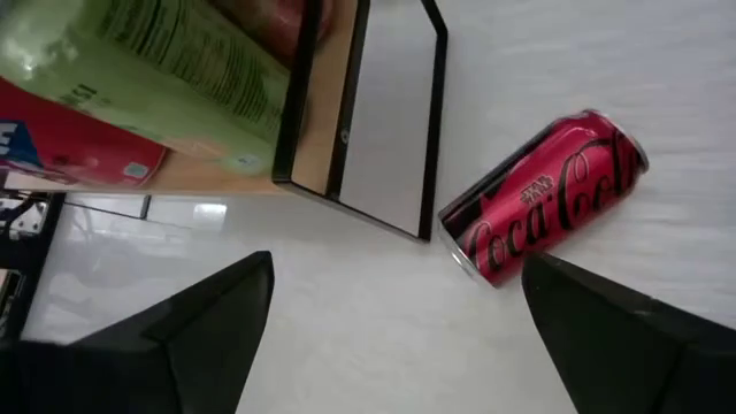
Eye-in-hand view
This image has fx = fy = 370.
Measured in 3D, the distance from the spot at x=267, y=273 to the spot at x=158, y=185 is 212 millimeters.
The scene depth at the spot at x=245, y=122 is 178 millimeters.
Comparing how far the spot at x=528, y=262 and the spot at x=158, y=185 are from the camera, the farther is the spot at x=158, y=185.
The spot at x=596, y=63 lies at roughly 286 millimeters from the camera.
Of the spot at x=694, y=146 and the spot at x=267, y=273, the one sitting further away is the spot at x=694, y=146.
The camera sees the spot at x=641, y=138 at a depth of 261 millimeters.
